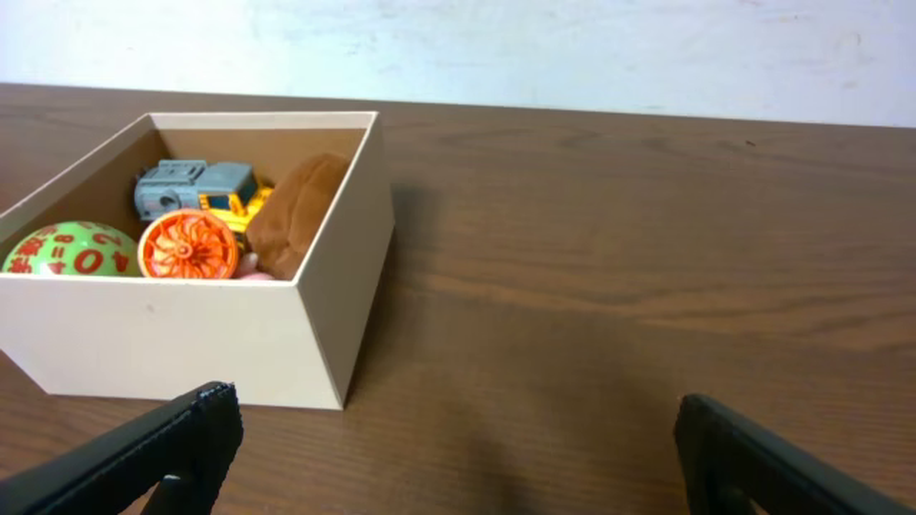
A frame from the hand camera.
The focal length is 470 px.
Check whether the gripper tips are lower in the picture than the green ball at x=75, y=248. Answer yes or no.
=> Yes
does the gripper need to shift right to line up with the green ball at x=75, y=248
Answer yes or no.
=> No
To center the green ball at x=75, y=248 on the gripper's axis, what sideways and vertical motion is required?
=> Left: 19.8 cm / down: 2.5 cm
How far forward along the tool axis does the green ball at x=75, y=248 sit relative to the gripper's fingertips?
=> Approximately 14.6 cm
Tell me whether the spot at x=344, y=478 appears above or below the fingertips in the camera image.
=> Below
